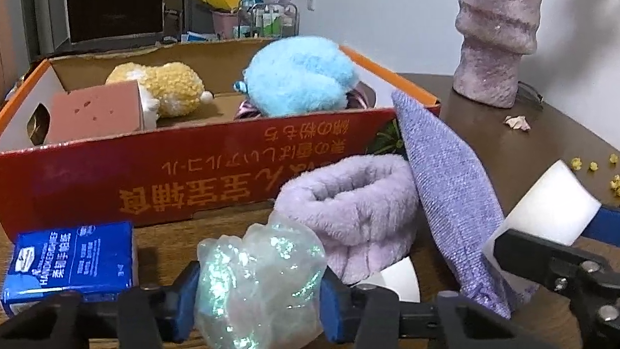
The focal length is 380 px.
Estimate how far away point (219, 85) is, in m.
0.43
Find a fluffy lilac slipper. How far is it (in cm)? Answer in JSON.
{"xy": [361, 204], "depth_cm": 18.2}
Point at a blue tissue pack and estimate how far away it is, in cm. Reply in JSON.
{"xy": [92, 261], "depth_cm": 17.6}
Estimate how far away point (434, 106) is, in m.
0.26
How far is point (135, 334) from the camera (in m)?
0.08
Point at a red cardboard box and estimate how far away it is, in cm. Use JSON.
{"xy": [201, 161], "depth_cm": 22.3}
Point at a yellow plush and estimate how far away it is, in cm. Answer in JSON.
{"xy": [173, 83], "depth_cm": 35.3}
